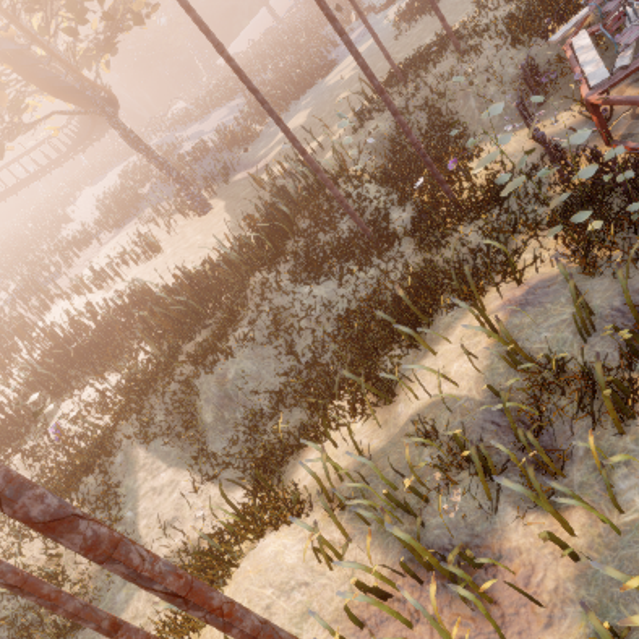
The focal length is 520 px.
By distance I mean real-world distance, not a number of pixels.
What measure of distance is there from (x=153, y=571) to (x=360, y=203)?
12.9 metres

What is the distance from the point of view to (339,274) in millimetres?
12363

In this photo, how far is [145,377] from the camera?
13.1m

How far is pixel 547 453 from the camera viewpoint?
21.3ft

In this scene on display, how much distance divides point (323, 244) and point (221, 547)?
7.67 meters

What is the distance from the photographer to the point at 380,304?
11427mm

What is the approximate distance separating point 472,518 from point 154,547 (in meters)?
6.60

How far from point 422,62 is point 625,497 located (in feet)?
54.3

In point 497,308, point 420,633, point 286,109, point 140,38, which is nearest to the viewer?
point 420,633

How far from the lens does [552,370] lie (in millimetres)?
7078

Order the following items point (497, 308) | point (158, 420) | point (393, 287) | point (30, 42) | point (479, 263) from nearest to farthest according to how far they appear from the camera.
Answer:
point (497, 308) → point (479, 263) → point (393, 287) → point (158, 420) → point (30, 42)

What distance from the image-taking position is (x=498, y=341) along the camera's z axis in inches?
295

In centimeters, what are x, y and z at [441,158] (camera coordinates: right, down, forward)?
(332, -436, 1449)

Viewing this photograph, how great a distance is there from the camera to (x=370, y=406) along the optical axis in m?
8.78

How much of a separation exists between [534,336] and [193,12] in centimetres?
877

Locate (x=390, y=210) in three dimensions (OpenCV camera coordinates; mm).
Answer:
(1864, -2888, 14080)

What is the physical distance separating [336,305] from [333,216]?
2.77 m

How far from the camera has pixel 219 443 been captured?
11.4 meters

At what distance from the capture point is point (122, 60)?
2330 inches

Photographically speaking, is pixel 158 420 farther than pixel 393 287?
Yes

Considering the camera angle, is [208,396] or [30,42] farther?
[30,42]

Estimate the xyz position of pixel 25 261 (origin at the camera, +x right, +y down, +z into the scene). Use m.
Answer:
(-20.29, -3.88, 35.40)

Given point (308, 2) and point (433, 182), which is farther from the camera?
point (308, 2)
